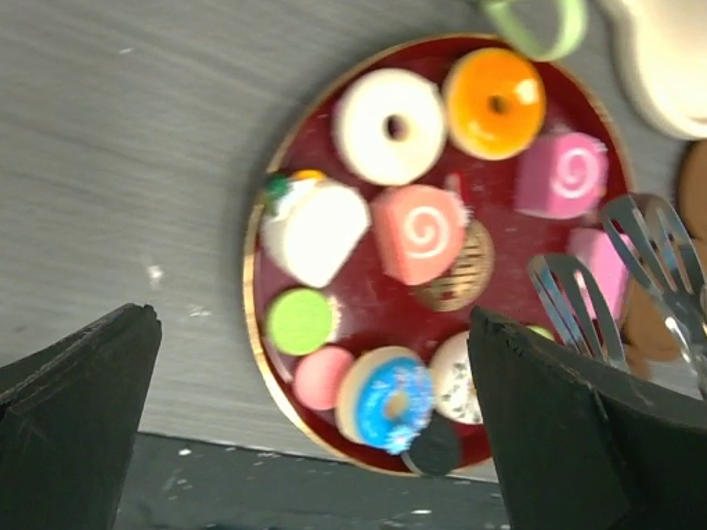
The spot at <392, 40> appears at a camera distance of 347 mm.
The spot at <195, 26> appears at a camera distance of 301 mm.
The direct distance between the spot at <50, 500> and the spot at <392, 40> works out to 325 mm.
